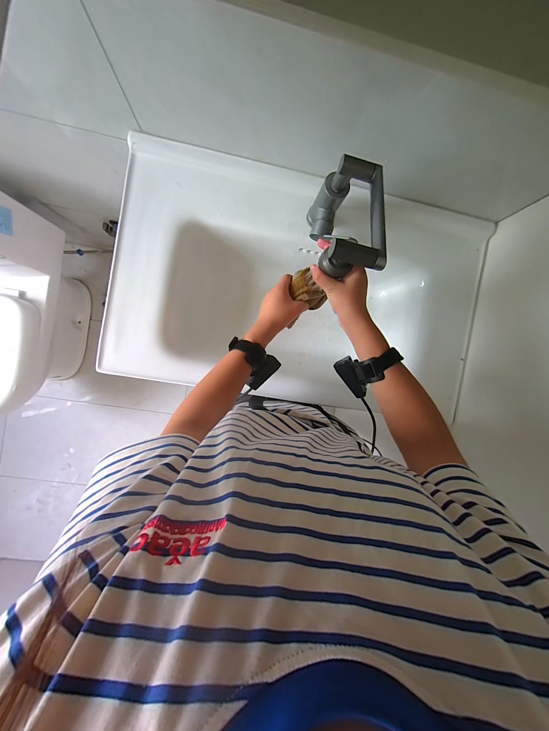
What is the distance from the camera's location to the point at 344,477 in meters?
0.24

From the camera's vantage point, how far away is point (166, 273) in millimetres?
554

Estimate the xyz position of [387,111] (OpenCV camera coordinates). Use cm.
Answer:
(19.0, -42.7, 44.8)

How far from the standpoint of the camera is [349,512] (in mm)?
207

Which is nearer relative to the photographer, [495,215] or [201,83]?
[201,83]

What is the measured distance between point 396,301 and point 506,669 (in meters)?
0.65

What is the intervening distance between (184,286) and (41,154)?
2.775ft

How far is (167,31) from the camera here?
346 mm

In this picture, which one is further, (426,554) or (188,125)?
(188,125)

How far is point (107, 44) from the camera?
37.1 centimetres

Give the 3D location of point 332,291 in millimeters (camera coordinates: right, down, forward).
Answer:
(88, -114, 409)

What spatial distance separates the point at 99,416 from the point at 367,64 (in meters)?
1.53

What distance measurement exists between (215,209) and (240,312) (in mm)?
229

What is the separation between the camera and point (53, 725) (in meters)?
0.11

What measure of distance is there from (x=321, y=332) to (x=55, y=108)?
1.06 m

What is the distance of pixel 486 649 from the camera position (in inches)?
5.65

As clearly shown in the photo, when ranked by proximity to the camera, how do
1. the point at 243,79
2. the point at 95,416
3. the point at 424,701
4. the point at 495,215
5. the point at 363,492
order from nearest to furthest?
the point at 424,701, the point at 363,492, the point at 243,79, the point at 495,215, the point at 95,416

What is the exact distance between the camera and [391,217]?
0.64 m

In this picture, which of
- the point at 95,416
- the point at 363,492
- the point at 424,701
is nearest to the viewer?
the point at 424,701

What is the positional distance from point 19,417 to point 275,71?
1.61m

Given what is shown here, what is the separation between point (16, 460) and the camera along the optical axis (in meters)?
1.28

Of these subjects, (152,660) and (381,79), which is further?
(381,79)

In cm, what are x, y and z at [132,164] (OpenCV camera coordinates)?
(-28.5, -40.3, 53.3)
